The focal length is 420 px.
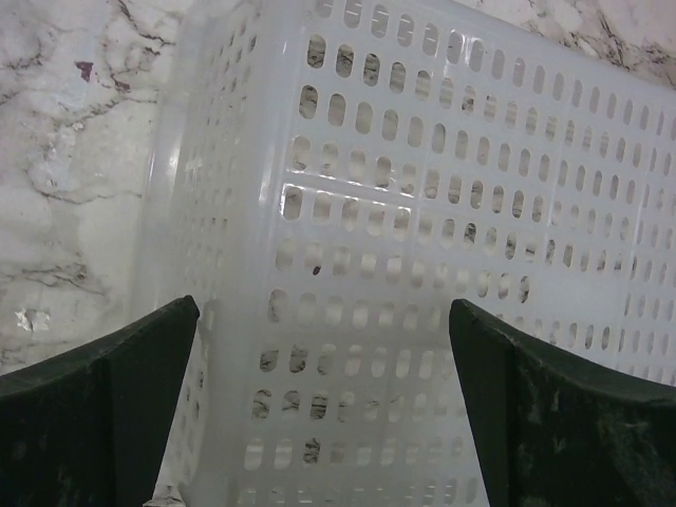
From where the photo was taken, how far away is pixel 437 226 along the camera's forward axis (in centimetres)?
14.8

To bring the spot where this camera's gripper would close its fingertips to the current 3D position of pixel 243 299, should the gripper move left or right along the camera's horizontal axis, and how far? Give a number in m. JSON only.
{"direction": "left", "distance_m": 0.025}

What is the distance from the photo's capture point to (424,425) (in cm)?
15.4

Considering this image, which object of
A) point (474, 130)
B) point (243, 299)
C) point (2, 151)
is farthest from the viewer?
point (2, 151)

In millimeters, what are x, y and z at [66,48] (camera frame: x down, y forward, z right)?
(-97, 191, -128)

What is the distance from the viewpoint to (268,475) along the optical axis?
13.5cm

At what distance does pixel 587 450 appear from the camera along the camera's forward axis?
2.59 inches

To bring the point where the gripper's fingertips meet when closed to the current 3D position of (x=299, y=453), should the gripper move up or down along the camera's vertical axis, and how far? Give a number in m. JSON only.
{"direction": "down", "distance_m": 0.046}

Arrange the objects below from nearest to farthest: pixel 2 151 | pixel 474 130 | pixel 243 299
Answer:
pixel 243 299, pixel 474 130, pixel 2 151

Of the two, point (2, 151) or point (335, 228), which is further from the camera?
point (2, 151)

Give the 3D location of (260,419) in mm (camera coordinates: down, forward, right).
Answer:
(53, 133, -26)

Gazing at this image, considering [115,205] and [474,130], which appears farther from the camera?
[115,205]

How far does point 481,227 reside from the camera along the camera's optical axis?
0.156 m

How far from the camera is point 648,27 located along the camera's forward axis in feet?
1.002

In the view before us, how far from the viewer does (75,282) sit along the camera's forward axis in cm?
19.9

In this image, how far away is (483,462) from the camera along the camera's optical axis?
0.380 feet

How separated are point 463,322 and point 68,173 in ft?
0.622

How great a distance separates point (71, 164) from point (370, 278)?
0.516 feet

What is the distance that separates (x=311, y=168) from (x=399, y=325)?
0.203 ft

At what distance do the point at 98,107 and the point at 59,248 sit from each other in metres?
0.070

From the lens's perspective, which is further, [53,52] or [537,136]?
[53,52]

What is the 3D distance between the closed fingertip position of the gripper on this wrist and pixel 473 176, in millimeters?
73

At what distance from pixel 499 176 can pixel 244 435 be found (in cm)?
12.9

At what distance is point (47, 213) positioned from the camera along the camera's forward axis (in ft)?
0.633

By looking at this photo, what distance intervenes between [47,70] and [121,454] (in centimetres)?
18.2

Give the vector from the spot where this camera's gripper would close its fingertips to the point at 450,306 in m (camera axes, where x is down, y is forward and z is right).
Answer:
(-0.001, 0.007, 0.047)

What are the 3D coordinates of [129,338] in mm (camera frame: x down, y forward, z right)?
(21, 106, -55)
